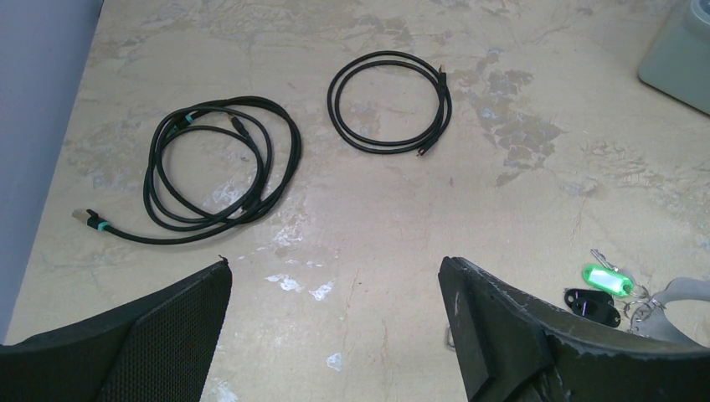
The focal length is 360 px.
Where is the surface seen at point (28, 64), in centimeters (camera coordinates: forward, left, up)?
(43.5, 40.5, 17.0)

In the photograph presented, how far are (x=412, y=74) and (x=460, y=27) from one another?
11.0 centimetres

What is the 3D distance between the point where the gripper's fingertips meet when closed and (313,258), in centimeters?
25.0

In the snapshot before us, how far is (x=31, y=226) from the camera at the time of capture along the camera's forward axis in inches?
16.13

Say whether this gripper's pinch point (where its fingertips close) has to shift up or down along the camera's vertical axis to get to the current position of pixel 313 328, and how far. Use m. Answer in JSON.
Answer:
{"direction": "down", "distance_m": 0.103}

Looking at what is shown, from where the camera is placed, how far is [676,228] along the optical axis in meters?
0.401

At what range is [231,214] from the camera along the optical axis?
1.324 ft

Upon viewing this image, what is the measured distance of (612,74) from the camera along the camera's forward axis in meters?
0.474

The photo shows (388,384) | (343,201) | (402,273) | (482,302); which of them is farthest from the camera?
(343,201)

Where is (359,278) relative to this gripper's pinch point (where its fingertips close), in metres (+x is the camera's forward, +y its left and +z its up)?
(0.236, -0.007, -0.055)

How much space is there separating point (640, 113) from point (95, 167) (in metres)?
0.682

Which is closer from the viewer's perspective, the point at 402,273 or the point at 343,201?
the point at 402,273

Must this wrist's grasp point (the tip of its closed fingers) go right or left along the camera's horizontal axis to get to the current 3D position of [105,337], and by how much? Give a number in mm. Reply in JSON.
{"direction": "left", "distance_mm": 44}

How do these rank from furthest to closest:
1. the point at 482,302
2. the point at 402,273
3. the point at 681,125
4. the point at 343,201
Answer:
the point at 681,125 > the point at 343,201 > the point at 402,273 > the point at 482,302

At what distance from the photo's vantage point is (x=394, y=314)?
37.2 centimetres

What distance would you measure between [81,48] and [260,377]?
509 millimetres

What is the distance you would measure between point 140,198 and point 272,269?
18.2 centimetres

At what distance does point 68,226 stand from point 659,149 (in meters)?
0.706

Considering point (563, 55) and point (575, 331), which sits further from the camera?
point (563, 55)

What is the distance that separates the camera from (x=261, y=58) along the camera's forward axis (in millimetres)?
487

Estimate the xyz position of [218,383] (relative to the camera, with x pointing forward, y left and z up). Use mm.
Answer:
(350, 139, -176)

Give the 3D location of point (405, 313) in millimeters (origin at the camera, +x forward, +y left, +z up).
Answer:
(372, -47, -113)

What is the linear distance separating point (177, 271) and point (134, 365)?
34.1 cm

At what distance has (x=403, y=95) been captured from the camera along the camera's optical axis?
0.464 m

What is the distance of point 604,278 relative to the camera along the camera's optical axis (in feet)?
1.234

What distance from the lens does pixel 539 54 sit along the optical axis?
1.596ft

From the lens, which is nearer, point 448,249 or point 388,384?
point 388,384
